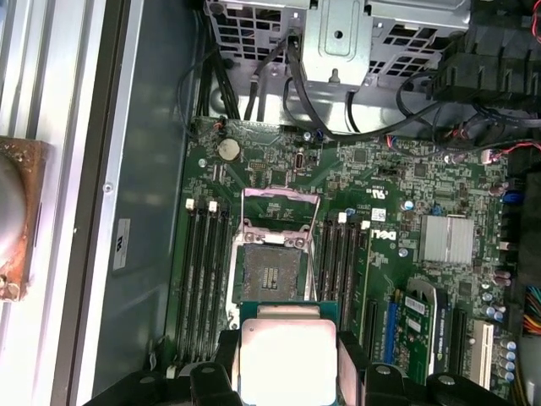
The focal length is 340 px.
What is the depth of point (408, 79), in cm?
32.2
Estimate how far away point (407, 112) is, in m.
0.305
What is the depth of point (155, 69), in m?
0.204
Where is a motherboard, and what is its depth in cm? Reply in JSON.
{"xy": [296, 216], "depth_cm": 31.2}
